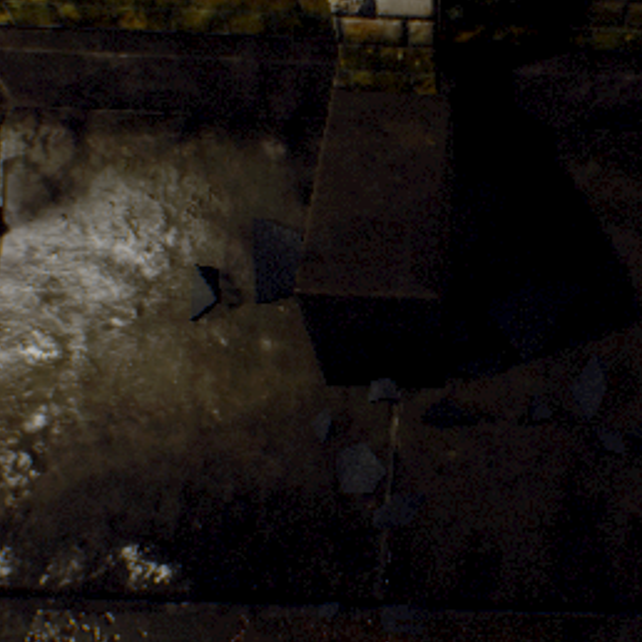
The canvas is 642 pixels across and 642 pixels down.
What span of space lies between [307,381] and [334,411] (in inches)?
4.9

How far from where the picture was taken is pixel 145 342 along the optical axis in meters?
2.59

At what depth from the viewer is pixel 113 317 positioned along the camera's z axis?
2.63 meters

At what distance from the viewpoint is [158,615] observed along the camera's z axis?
2348 millimetres

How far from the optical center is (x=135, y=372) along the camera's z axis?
2.57m

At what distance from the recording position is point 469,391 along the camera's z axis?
7.72 feet

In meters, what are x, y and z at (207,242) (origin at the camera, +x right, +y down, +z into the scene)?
(-0.32, -0.25, 2.60)

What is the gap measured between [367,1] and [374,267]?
26.5 inches

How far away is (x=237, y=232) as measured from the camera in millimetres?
2579

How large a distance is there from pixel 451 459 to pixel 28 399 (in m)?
1.24

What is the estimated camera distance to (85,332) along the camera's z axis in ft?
8.66

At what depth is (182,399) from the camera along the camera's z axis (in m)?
2.51

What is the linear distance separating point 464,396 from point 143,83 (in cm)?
136

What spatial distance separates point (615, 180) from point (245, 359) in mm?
1259

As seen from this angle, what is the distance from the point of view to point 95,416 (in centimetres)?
254

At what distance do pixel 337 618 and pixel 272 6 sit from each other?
1721 millimetres

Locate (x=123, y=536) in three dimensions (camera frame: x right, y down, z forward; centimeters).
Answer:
(-50, 57, 238)

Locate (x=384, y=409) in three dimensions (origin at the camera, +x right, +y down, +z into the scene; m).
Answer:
(0.20, 0.25, 2.38)
